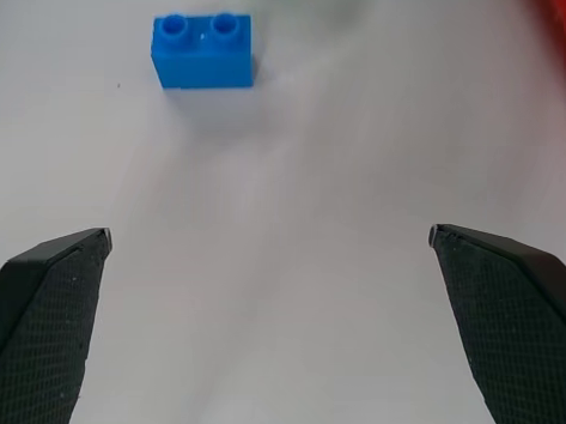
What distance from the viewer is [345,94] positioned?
0.535ft

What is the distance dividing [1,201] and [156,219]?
0.053 meters

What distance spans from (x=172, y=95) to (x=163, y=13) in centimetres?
3.6

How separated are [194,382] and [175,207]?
0.053 meters

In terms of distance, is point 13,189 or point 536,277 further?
point 13,189

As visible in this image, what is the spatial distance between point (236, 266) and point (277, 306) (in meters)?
0.017

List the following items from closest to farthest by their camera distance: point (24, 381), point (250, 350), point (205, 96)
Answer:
point (24, 381) < point (250, 350) < point (205, 96)

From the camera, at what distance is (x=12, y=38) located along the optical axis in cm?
17.0

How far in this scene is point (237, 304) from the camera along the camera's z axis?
0.138m

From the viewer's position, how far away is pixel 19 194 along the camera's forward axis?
0.494 ft

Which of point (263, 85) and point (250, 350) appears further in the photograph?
point (263, 85)

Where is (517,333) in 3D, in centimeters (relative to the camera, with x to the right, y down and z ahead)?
(3.6, 1.9, 7.6)

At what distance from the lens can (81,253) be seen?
0.276ft

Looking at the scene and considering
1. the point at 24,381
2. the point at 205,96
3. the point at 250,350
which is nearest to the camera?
the point at 24,381

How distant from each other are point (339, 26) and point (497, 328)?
0.415 ft

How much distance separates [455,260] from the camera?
97mm

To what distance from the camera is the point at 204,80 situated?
16.1 centimetres

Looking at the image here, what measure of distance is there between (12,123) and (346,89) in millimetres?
118

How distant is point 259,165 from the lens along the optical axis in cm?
15.5

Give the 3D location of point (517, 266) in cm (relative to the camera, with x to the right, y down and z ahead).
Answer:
(3.7, 0.9, 7.7)

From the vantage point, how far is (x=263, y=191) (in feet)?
0.497

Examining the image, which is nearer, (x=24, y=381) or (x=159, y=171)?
(x=24, y=381)

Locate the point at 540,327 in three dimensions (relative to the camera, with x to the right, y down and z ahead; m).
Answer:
(0.037, 0.017, 0.071)
